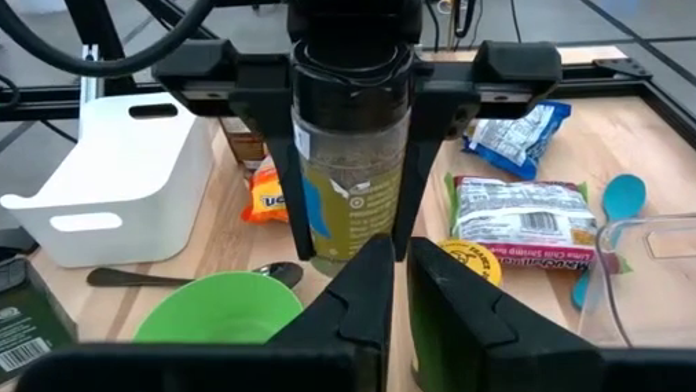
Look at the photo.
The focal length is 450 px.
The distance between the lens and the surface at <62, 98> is six hundred eighty-seven millimetres.
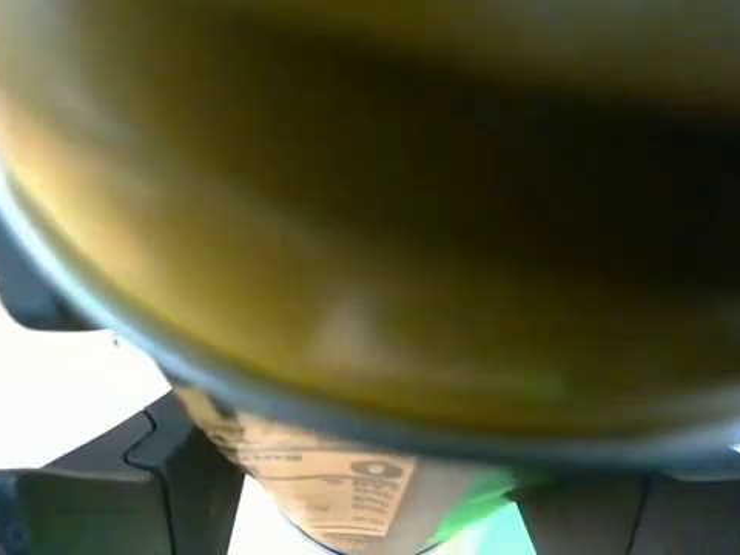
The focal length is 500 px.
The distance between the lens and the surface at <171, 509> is fifty-eight millimetres.
